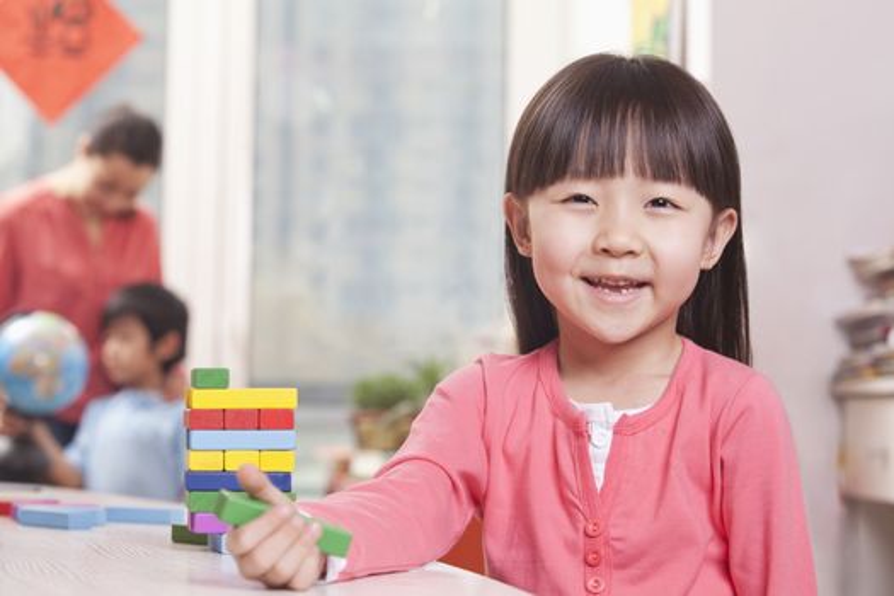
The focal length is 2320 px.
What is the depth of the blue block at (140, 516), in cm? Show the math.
Endpoints: (105, 514), (184, 515)
Physical size ≈ 5.7 cm
Apparent size = √((184 − 105)² + (515 − 514)²) = 79 px
Distance from the camera = focal length × physical size / apparent size = 2320 × 5.7 / 79 = 167.4 cm
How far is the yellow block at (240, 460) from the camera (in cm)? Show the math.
Endpoints: (223, 460), (259, 459)
Physical size ≈ 2.2 cm
Apparent size = √((259 − 223)² + (460 − 459)²) = 36 px
Distance from the camera = focal length × physical size / apparent size = 2320 × 2.2 / 36 = 141.8 cm
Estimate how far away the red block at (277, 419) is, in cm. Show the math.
Endpoints: (259, 419), (294, 419)
Physical size ≈ 2.1 cm
Apparent size = 294 − 259 = 35 px
Distance from the camera = focal length × physical size / apparent size = 2320 × 2.1 / 35 = 139.2 cm
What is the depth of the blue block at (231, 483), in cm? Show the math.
Endpoints: (184, 481), (292, 481)
Physical size ≈ 6.5 cm
Apparent size = 292 − 184 = 108 px
Distance from the camera = focal length × physical size / apparent size = 2320 × 6.5 / 108 = 139.6 cm
